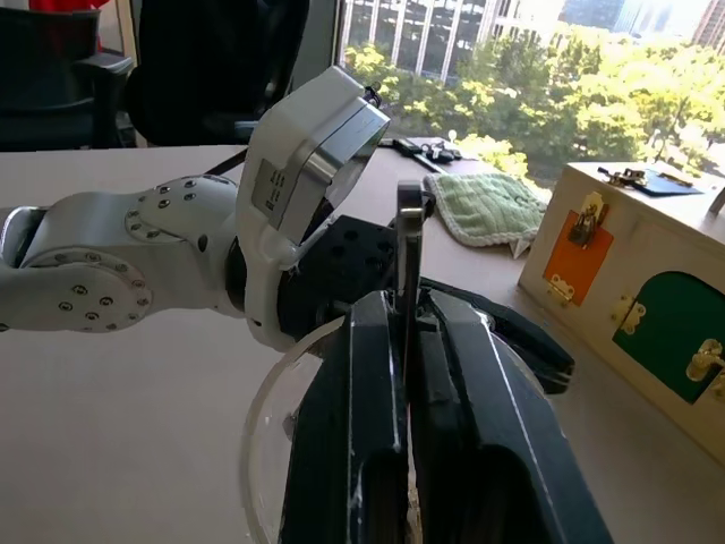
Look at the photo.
**Give an estimate of the distance between the point at (469, 272) and the spoon near (408, 244). I need it in cm. Roughly is fine. Don't use digits.**
forty-one centimetres

**What depth does the camera see the spoon near (408, 244) at, in cm? Roughly is fine. Don't use digits.**
seven centimetres

**The point at (691, 434) from the point at (259, 173), distance, in cm? Roughly is fine. Don't use digits.**
thirty-six centimetres

**From the camera's point of view, which is nearer: the point at (469, 272) or the point at (259, 173)?**
the point at (259, 173)

